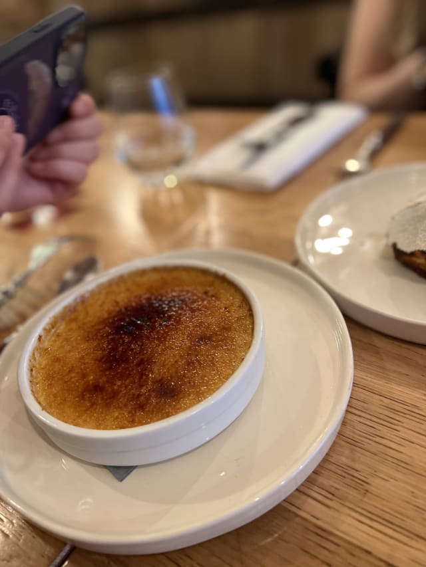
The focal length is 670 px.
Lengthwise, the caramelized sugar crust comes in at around 131 mm.
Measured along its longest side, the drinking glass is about 113 mm.
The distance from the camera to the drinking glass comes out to 611 mm.
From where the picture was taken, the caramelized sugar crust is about 376 mm away.
